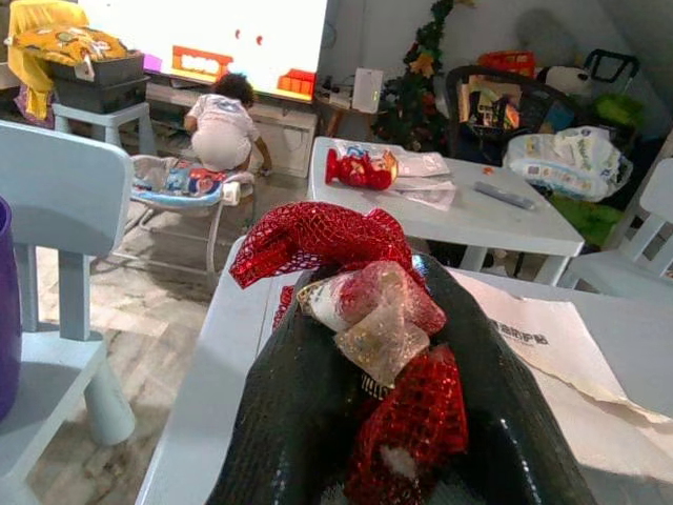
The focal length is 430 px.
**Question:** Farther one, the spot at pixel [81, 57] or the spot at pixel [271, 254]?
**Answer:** the spot at pixel [81, 57]

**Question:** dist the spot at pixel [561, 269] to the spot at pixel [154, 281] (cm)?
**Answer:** 118.9 centimeters

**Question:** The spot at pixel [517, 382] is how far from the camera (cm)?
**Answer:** 6.0 centimeters

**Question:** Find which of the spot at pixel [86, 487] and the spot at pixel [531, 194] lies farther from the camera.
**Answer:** the spot at pixel [531, 194]

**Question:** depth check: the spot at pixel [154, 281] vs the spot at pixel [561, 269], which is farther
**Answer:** the spot at pixel [154, 281]

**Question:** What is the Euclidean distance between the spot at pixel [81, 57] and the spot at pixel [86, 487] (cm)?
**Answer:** 141.2 centimeters

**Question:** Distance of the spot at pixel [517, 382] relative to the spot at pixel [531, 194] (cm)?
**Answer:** 139.5 centimeters

